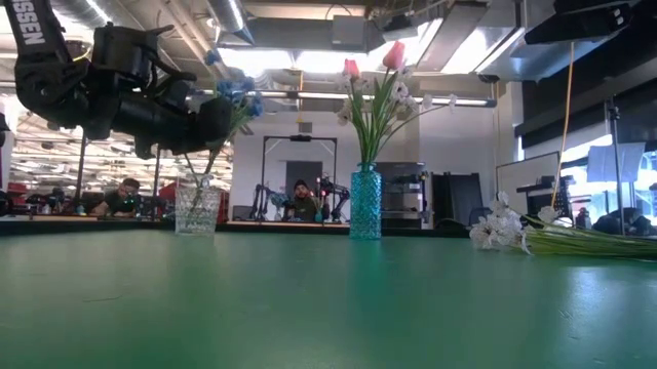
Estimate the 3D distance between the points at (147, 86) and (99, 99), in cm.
12.3
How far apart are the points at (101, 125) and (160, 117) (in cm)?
7.7
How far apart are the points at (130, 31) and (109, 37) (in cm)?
2.7
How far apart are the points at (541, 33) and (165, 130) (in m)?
0.476
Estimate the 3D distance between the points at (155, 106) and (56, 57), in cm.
11.4
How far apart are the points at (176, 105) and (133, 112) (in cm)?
7.3
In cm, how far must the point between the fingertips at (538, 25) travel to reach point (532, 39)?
4.0
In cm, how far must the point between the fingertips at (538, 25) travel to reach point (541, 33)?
4.2
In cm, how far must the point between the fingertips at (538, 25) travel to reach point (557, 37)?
5.1
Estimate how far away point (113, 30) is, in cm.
42.5
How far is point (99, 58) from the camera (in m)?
0.430
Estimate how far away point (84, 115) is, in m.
0.440
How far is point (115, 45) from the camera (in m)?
0.422
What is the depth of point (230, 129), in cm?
49.8
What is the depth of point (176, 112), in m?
0.497
